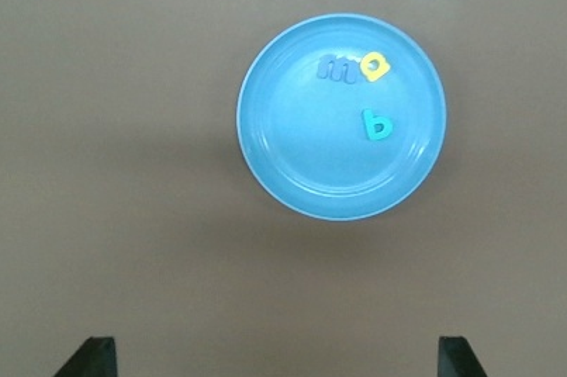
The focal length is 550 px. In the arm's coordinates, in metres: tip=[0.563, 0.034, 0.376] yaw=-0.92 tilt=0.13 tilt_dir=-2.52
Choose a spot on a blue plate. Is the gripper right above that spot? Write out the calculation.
Blue plate: at (297, 152)
Where the gripper would land: (304, 124)
Offset right in the image ≈ -0.008 m
Offset up in the image ≈ -0.027 m
Image right, in the arm's axes = (cos(yaw), sin(yaw)) = (cos(-0.92), sin(-0.92)) = (0.606, -0.796)
Image up, in the arm's axes = (-sin(yaw), cos(yaw)) = (0.796, 0.606)
Move = offset right × image right + offset up × image up = -0.008 × (0.606, -0.796) + (-0.027) × (0.796, 0.606) = (-0.026, -0.010) m
New position = tip + move = (0.563, 0.034) + (-0.026, -0.010) = (0.537, 0.024) m
Distance to move = √((-0.026)² + (-0.010)²) = 0.028 m
Lined up (within 0.02 m)? 0.028 ≥ 0.02, so no
